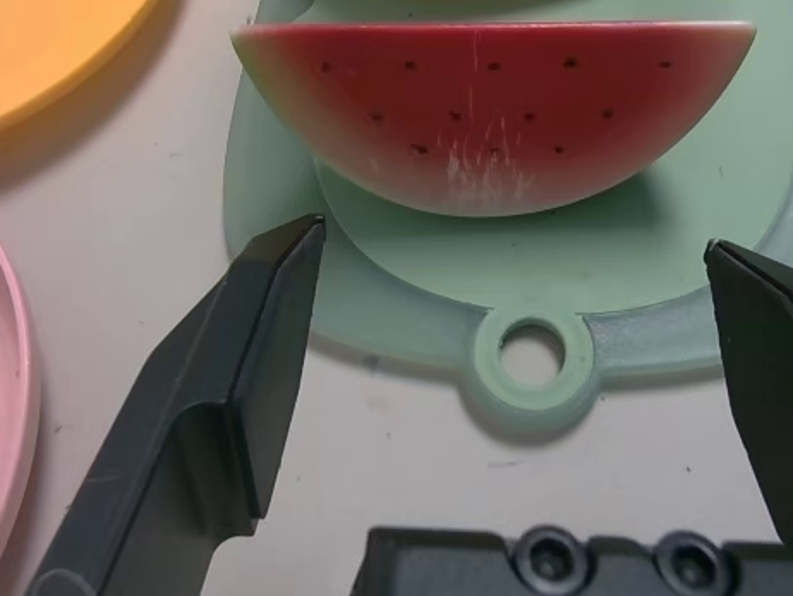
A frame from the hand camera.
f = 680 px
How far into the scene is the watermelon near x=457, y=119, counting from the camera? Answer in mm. 170mm
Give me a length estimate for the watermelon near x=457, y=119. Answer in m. 0.105m
